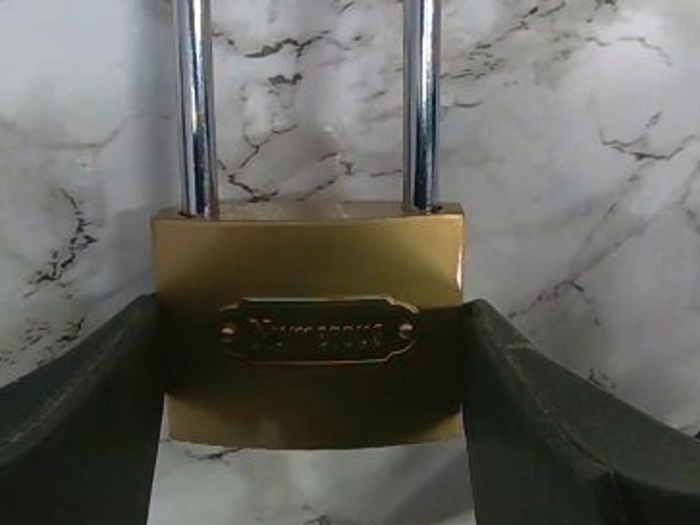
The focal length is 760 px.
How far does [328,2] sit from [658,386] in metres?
0.159

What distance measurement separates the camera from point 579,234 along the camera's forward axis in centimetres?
19.8

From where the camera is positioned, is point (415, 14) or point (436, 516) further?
point (436, 516)

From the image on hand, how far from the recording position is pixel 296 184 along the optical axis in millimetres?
159

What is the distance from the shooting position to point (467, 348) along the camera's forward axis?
134 mm

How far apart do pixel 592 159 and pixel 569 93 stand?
2.0cm

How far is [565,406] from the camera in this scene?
92 millimetres

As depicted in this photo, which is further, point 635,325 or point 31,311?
point 635,325

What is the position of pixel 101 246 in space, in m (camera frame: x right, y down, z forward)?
(-0.048, -0.003, 0.146)

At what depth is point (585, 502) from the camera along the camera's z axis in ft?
0.223

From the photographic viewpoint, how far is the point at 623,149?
0.639ft

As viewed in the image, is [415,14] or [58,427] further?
[415,14]

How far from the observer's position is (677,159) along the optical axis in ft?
0.670

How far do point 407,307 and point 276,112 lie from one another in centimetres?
4.8

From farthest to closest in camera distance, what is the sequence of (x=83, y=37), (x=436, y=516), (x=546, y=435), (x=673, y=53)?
(x=436, y=516) > (x=673, y=53) > (x=83, y=37) > (x=546, y=435)

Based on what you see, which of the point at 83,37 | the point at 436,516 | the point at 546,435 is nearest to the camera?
the point at 546,435

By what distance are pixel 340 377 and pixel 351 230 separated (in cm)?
2.8

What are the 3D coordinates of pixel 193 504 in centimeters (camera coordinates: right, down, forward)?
(-3.6, 5.5, 17.6)

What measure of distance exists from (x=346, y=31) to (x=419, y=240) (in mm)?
48

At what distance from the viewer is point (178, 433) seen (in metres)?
0.147

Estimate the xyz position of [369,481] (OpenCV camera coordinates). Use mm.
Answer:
(5, 56, 197)

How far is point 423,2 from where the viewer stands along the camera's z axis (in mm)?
134

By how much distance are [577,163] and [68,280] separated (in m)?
0.124
